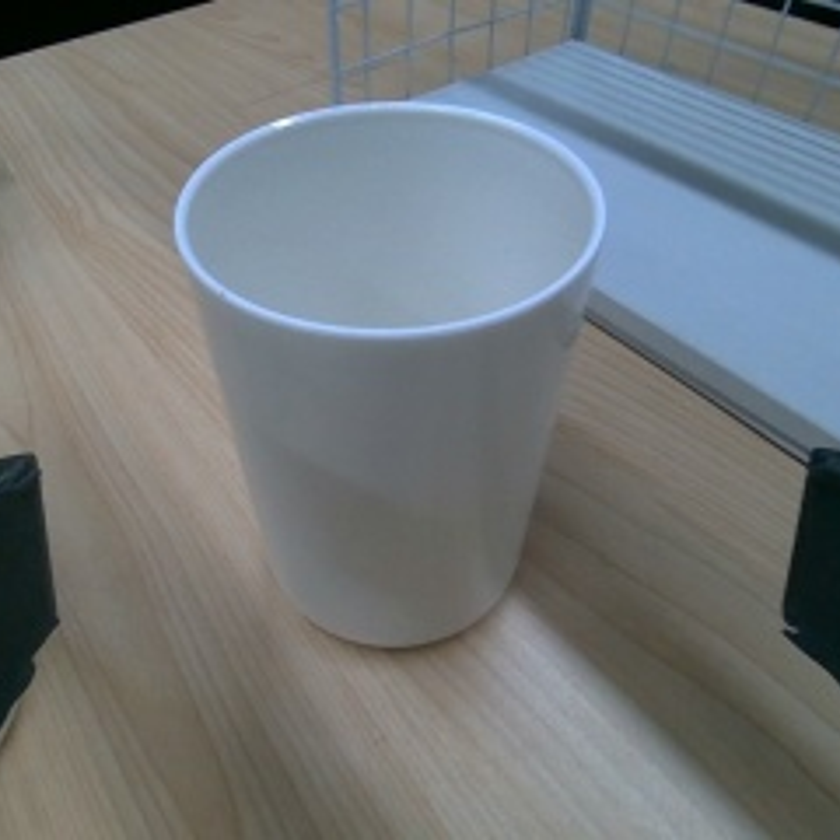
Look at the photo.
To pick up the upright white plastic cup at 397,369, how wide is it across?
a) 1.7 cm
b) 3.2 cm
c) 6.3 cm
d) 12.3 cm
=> c
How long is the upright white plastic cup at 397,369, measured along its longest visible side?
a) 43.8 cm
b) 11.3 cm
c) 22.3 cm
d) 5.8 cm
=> b
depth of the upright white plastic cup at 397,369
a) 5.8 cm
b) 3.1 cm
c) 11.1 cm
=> c
